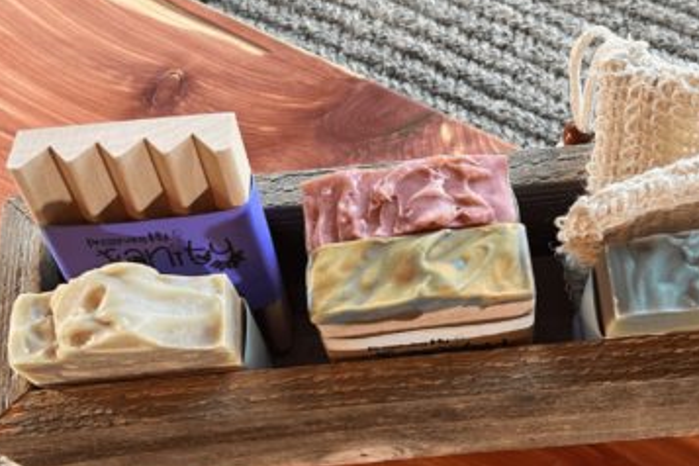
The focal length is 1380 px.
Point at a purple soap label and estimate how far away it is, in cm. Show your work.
Location: (181, 247)
Edge pixels: (46, 239), (277, 257)
Size in pixels = sqrt((277 - 46)**2 + (257 - 239)**2) = 232 px
Actual size ~ 8.9 cm
Distance from the camera = focal length * actual size / size in pixels = 1380 * 8.9 / 232 = 52.9 cm
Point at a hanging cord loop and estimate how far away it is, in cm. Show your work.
Location: (590, 83)
Edge pixels: (578, 130), (592, 26)
Size in pixels = sqrt((592 - 578)**2 + (130 - 26)**2) = 105 px
Actual size ~ 4.3 cm
Distance from the camera = focal length * actual size / size in pixels = 1380 * 4.3 / 105 = 56.5 cm
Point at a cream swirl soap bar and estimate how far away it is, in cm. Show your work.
Location: (130, 327)
Edge pixels: (10, 333), (251, 320)
Size in pixels = sqrt((251 - 10)**2 + (333 - 320)**2) = 241 px
Actual size ~ 8.7 cm
Distance from the camera = focal length * actual size / size in pixels = 1380 * 8.7 / 241 = 49.8 cm
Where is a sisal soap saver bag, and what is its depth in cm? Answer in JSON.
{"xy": [674, 149], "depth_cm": 52.3}
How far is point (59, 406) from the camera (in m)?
0.520
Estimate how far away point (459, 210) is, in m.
0.506
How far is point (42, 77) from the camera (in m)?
0.715
